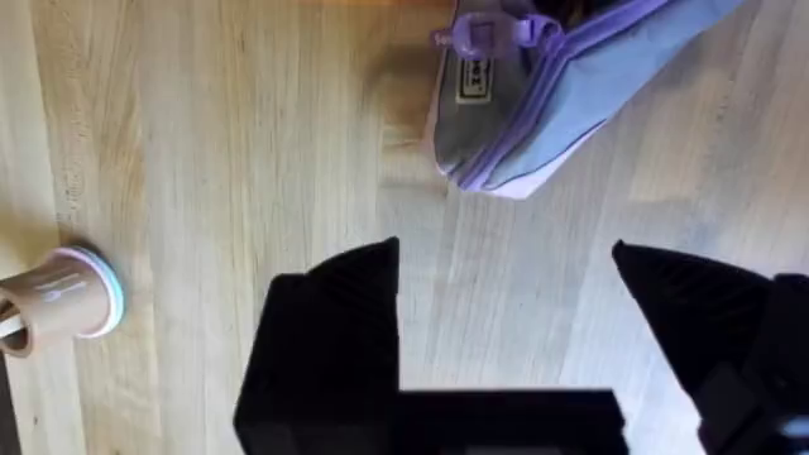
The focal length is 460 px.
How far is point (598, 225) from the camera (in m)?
0.277
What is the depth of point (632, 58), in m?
0.196
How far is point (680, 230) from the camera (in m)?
0.266
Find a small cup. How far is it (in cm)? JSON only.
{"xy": [63, 293], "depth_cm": 34.8}
